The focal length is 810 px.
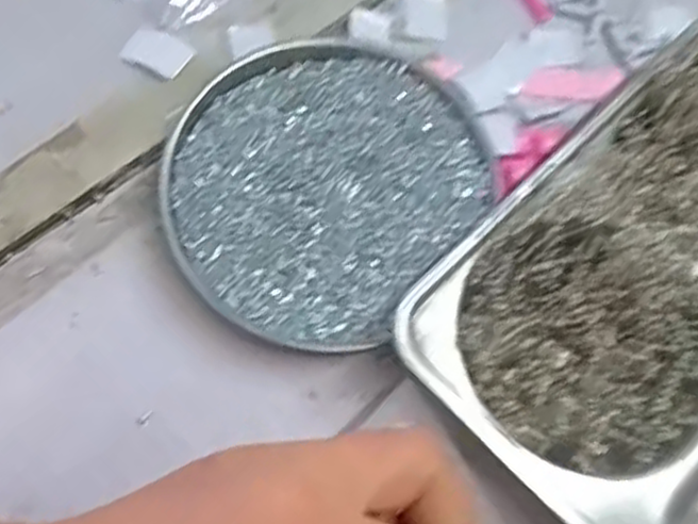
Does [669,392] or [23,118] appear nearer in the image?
[669,392]

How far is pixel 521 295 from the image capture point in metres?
0.307

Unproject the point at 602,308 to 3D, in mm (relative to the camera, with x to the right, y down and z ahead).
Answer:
(92, 17, 300)

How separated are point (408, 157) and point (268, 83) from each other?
0.069 metres

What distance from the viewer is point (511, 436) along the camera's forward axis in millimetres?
293

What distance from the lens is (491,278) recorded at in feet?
1.009

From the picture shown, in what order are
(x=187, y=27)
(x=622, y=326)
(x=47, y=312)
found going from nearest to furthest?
(x=622, y=326) → (x=47, y=312) → (x=187, y=27)

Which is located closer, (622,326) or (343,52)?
(622,326)

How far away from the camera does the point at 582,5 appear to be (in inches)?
15.60

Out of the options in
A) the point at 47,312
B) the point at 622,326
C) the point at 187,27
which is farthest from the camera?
the point at 187,27

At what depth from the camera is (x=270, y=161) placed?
0.345 metres

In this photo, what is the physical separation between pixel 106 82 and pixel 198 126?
0.051 metres

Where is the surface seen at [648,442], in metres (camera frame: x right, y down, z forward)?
(0.108, 0.065, 0.298)

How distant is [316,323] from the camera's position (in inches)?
12.81

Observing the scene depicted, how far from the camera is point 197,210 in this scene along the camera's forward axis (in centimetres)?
33.1

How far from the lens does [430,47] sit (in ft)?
1.269

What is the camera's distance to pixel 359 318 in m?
0.328

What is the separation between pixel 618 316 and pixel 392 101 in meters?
0.131

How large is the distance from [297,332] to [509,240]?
0.294ft

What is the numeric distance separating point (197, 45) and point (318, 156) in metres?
0.080

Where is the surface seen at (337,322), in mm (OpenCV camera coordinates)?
(-5, 24, 327)
